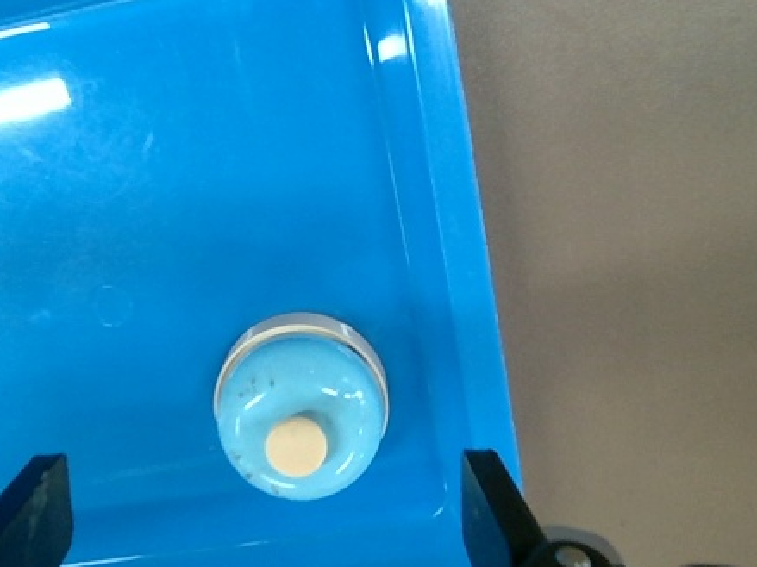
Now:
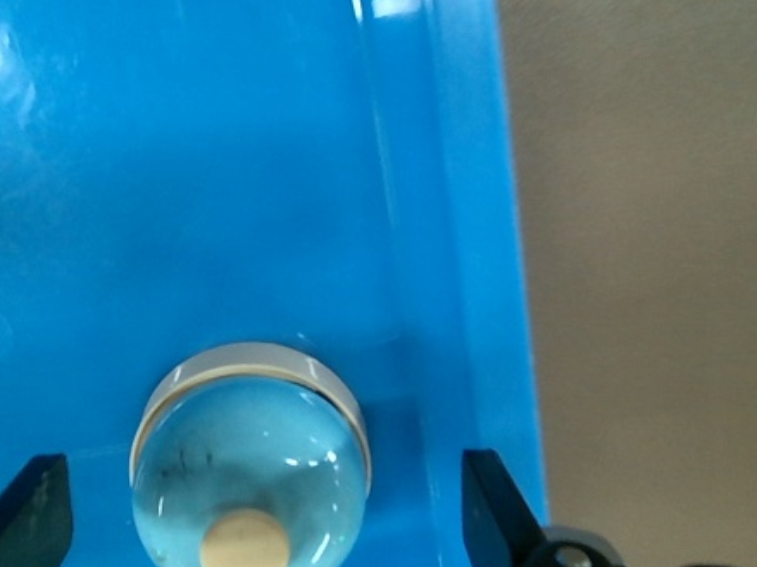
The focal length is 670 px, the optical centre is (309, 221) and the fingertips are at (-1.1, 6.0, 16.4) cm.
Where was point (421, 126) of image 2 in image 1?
[416, 154]
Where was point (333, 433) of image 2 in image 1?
[359, 374]
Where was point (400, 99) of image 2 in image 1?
[403, 134]
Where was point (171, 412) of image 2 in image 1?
[245, 357]
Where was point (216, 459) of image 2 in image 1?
[276, 385]
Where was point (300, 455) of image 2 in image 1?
[336, 387]
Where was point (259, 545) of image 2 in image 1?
[306, 441]
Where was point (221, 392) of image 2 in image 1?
[280, 343]
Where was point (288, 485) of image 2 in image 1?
[327, 404]
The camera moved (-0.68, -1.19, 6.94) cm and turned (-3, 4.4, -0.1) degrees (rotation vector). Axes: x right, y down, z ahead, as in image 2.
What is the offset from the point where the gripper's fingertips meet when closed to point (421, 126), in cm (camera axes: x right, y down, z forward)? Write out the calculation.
Match in image 1: (416, 154)
Lens distortion: small
With the camera's turn undone = (416, 154) rotated by (3, -4.4, 0.1) degrees = (364, 119)
Shift in x = 364 - 421 = -57 px
Pixels from centre = 364 - 309 = 55 px
Depth = (focal length × move right - pixels from centre × move ahead) / shift = (670 × (-0.68) - 55 × 6.94) / (-57) = (-455.6 - 381.7) / (-57) = -837.3 / (-57) = 14.7 cm
Right of the camera = (x - centre x) × depth / focal length = (421 - 309) × 14.7 / 670 = 2.5 cm
Down from the camera = (y - centre y) × depth / focal length = (126 - 221) × 14.7 / 670 = -2.1 cm
Offset = (right, down, depth) - fingertips = (2.5, -2.1, 14.7) - (-1.1, 6.0, 16.4) = (3.6, -8.1, -1.7) cm
Would closing now pinch that exact spot? no
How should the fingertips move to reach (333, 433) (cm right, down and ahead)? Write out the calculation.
Match in image 1: (359, 374)
Lens distortion: small
With the camera's turn undone = (359, 374) rotated by (3, -4.4, 0.1) degrees = (307, 337)
Shift in y = 337 - 433 = -96 px
Pixels from centre = 337 - 221 = 116 px
Depth = (focal length × move down - pixels from centre × move ahead) / shift = (670 × (-1.19) - 116 × 6.94) / (-96) = (-797.3 - 805.04) / (-96) = -1602.34 / (-96) = 16.7 cm
Right of the camera = (x - centre x) × depth / focal length = (333 - 309) × 16.7 / 670 = 0.6 cm
Down from the camera = (y - centre y) × depth / focal length = (433 - 221) × 16.7 / 670 = 5.3 cm
Offset = (right, down, depth) - fingertips = (0.6, 5.3, 16.7) - (-1.1, 6.0, 16.4) = (1.7, -0.7, 0.3) cm
Would closing now pinch that exact spot? yes
